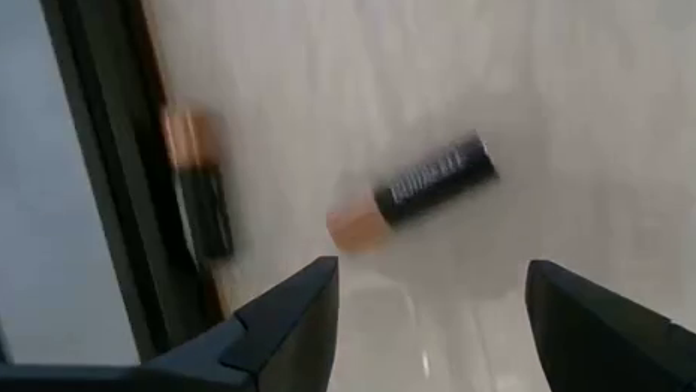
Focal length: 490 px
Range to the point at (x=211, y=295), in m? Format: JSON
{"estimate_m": 0.158}
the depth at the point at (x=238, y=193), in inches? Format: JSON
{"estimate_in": 6.2}
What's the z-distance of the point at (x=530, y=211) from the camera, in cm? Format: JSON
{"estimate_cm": 13.4}
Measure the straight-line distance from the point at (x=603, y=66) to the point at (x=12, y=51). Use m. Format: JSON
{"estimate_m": 0.190}
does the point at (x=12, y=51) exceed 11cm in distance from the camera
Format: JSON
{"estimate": true}
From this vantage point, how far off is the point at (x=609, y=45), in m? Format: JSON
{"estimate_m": 0.124}
